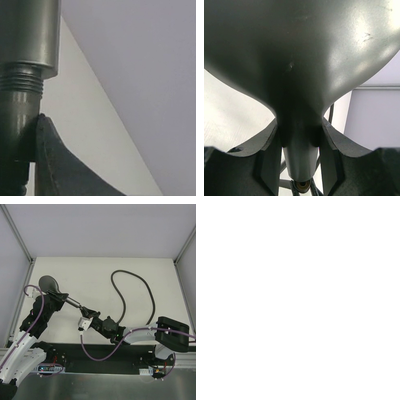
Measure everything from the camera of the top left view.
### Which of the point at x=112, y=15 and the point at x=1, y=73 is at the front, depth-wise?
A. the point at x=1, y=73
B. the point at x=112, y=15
A

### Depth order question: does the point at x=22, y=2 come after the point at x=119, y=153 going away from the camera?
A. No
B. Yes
A

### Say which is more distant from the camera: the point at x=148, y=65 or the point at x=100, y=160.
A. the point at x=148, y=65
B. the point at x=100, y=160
A

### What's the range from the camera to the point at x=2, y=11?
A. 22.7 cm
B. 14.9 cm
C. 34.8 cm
B

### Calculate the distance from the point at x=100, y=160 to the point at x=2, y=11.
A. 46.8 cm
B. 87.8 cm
A

